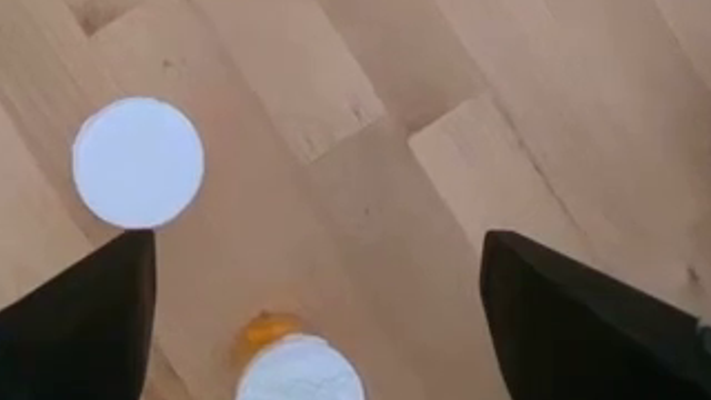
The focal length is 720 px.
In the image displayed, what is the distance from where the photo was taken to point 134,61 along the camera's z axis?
29.7 cm

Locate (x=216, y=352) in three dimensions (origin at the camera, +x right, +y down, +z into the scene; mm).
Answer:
(-60, 65, 308)

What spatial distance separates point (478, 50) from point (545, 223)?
8.5 cm

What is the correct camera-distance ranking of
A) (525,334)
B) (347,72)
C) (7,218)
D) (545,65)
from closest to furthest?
1. (525,334)
2. (7,218)
3. (347,72)
4. (545,65)

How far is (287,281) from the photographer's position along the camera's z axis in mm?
315

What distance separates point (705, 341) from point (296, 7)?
0.26m

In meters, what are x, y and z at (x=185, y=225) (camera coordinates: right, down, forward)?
(-0.074, 0.011, 0.304)

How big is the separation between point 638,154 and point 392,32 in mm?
131

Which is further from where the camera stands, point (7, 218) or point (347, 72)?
point (347, 72)

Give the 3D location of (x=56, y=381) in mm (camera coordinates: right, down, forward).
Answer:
(-27, 17, 64)

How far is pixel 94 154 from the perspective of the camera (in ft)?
0.76

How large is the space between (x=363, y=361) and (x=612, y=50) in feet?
0.61

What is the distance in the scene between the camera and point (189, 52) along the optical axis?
30.2cm

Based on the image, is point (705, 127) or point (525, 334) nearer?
point (525, 334)

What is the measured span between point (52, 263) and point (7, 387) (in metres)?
0.25

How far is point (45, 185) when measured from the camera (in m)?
0.29

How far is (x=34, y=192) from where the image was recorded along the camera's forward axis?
28.8 cm

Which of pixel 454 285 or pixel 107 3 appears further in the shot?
pixel 454 285

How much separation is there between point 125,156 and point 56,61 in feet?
0.28

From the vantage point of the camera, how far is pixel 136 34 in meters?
0.30

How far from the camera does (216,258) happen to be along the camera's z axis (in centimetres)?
30.7

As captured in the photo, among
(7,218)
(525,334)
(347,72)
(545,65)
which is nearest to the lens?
(525,334)

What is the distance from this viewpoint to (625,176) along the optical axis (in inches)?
13.94
